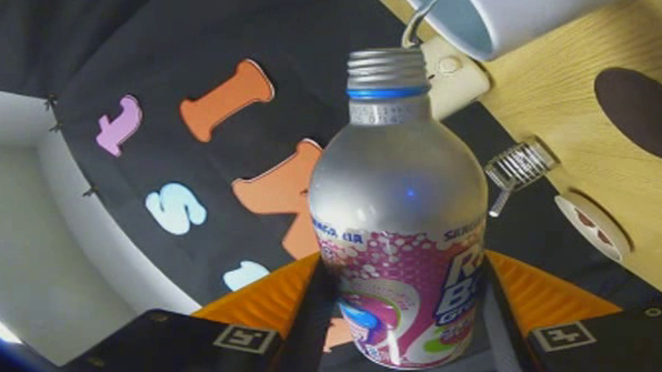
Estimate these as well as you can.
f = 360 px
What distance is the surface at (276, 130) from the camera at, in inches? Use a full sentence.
The surface at (276, 130) is at a depth of 31.8 in.
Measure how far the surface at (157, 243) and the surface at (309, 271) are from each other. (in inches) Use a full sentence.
The distance of the surface at (157, 243) from the surface at (309, 271) is about 38.8 in.
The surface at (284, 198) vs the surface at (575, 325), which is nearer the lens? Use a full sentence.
Weighing the surface at (284, 198) against the surface at (575, 325) for camera distance, the nearer is the surface at (575, 325).
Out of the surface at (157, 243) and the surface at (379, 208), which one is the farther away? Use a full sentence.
Of the surface at (157, 243) and the surface at (379, 208), the one sitting further away is the surface at (157, 243).
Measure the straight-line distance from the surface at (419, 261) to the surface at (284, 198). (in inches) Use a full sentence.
Measured point to point, the surface at (419, 261) and the surface at (284, 198) are 30.1 in apart.
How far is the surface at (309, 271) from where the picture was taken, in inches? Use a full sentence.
The range from the camera to the surface at (309, 271) is 5.3 in.
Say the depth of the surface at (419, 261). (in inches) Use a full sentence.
The surface at (419, 261) appears at a camera distance of 4.2 in.
